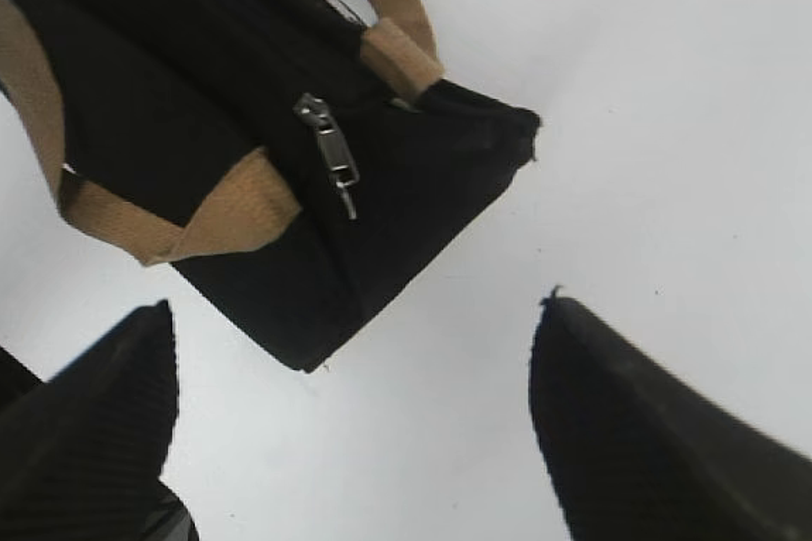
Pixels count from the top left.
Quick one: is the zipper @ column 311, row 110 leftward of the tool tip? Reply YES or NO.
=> YES
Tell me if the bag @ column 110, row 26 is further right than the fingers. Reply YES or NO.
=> NO
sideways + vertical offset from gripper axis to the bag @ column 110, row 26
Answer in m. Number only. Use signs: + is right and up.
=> [-0.083, 0.032]
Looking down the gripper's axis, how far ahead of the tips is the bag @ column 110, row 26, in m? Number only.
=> 0.153
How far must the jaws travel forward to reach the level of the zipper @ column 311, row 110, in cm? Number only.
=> 11.8
